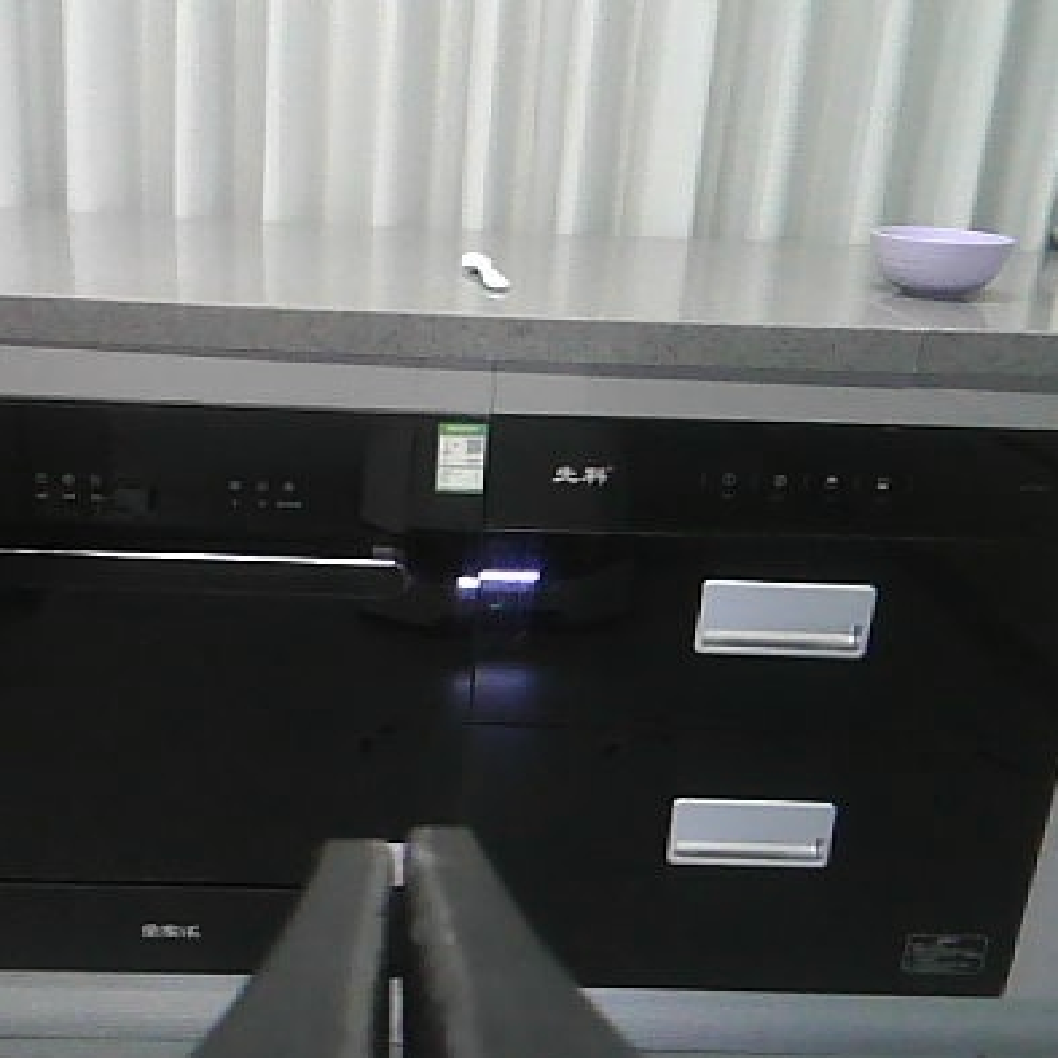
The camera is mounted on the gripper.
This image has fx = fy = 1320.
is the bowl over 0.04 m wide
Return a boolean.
True
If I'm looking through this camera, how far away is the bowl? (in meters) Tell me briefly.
Estimated at 1.27 m.
